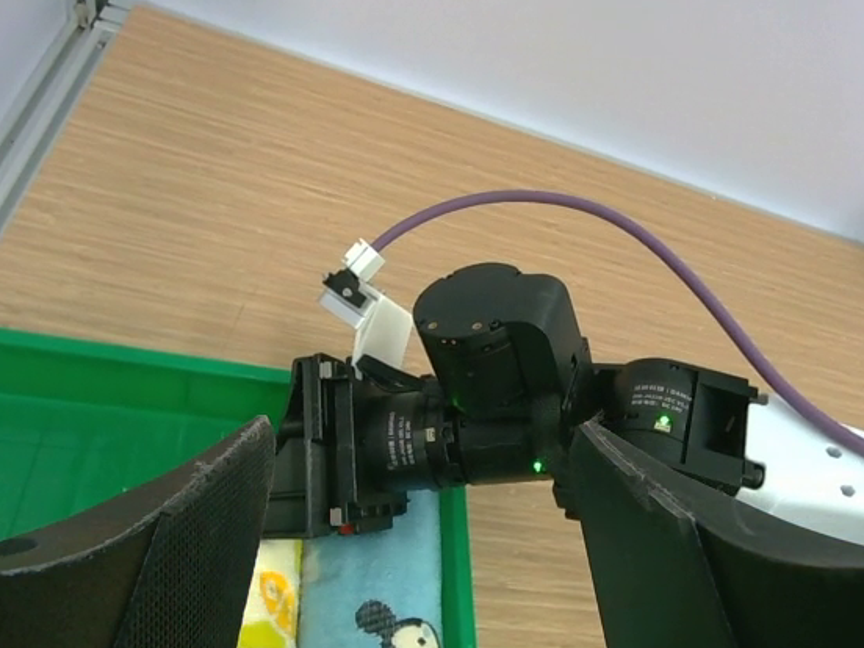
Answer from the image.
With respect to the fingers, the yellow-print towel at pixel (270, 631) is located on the left.
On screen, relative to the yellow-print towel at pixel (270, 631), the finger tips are higher.
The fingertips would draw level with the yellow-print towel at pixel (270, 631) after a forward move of 0.018m.
